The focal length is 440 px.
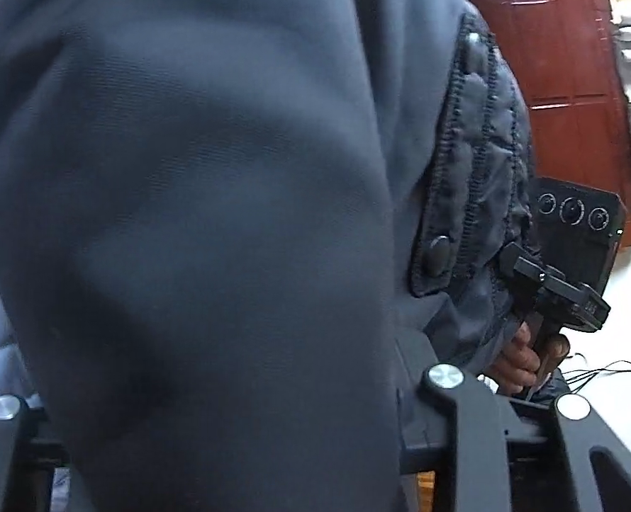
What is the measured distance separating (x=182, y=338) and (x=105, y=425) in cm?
2.2

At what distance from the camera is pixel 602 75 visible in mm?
1075

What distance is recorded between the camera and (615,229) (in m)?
0.309

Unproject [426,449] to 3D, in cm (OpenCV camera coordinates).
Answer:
(2.0, 3.6, 7.3)

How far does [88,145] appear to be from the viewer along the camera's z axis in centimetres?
5.2

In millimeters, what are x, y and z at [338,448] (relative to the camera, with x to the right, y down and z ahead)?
(4, 32, 66)

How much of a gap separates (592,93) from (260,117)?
1.439 m

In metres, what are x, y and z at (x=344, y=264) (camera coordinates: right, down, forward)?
(0.004, 0.001, 0.067)

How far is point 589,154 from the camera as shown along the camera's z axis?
3.668 feet

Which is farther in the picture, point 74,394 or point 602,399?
point 602,399

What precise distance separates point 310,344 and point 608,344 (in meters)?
1.406

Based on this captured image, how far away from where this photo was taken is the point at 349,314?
0.067 metres

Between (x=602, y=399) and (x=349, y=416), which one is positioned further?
(x=602, y=399)

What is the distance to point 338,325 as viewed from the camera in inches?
2.60

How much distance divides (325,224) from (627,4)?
57.81 inches

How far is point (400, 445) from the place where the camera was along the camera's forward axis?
7.5cm

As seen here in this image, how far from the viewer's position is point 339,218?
66 mm

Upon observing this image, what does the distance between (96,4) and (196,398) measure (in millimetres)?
59

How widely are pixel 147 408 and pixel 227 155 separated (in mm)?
38

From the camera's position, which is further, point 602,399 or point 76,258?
point 602,399

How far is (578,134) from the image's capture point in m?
1.131
